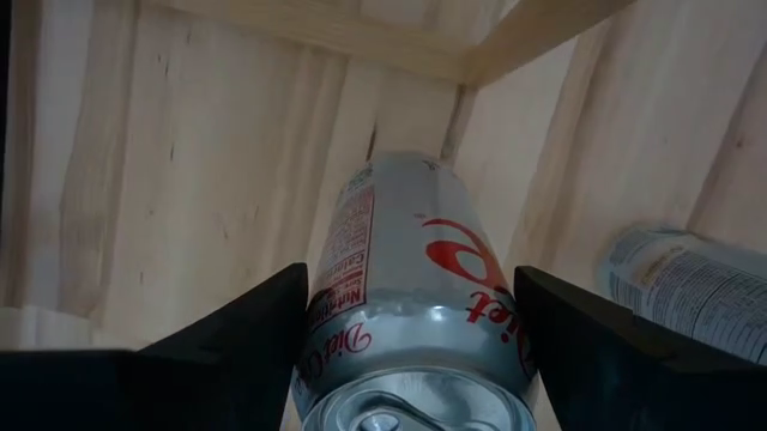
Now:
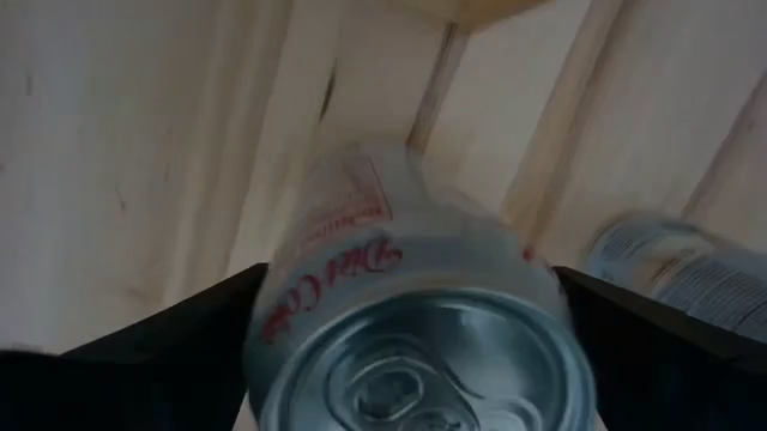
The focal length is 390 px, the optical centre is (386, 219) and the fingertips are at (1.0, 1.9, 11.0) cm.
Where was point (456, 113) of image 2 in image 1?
[472, 151]
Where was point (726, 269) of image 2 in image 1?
[704, 260]
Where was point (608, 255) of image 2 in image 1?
[615, 259]
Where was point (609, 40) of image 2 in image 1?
[593, 83]
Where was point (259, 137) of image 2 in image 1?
[322, 176]
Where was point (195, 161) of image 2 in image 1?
[276, 196]
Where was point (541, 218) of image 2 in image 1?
[554, 231]
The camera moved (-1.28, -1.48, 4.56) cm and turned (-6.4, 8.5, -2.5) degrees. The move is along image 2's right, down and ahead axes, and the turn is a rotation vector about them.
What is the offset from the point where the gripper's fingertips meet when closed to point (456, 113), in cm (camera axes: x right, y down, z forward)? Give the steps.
In image 1: (472, 151)
Lens distortion: small
With the camera's turn undone = (472, 151) rotated by (6.4, -8.5, 2.5) degrees = (418, 110)
Parallax in x = 418 - 456 = -38 px
Pixels from centre = 418 - 386 = 32 px
Depth = (focal length * move right - pixels from centre * move ahead) / parallax = (390 * (-1.28) - 32 * 4.56) / (-38) = (-499.2 - 145.92) / (-38) = -645.12 / (-38) = 17.0 cm
Right of the camera = (x - centre x) * depth / focal length = (456 - 386) * 17.0 / 390 = 3.1 cm
Down from the camera = (y - centre y) * depth / focal length = (113 - 219) * 17.0 / 390 = -4.6 cm
Offset = (right, down, depth) - fingertips = (3.1, -4.6, 17.0) - (1.0, 1.9, 11.0) = (2.1, -6.5, 6.0) cm
Would the fingertips close on that exact spot? no
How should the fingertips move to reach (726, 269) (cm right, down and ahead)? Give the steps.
In image 1: (704, 260)
Lens distortion: small
With the camera's turn undone = (704, 260) rotated by (6.4, -8.5, 2.5) degrees = (615, 226)
Parallax in x = 615 - 726 = -111 px
Pixels from centre = 615 - 386 = 229 px
Depth = (focal length * move right - pixels from centre * move ahead) / parallax = (390 * (-1.28) - 229 * 4.56) / (-111) = (-499.2 - 1044.24) / (-111) = -1543.44 / (-111) = 13.9 cm
Right of the camera: about 12.3 cm
Down from the camera: about 1.8 cm
Offset = (right, down, depth) - fingertips = (12.3, 1.8, 13.9) - (1.0, 1.9, 11.0) = (11.3, -0.1, 2.9) cm
Would the fingertips close on that exact spot? no
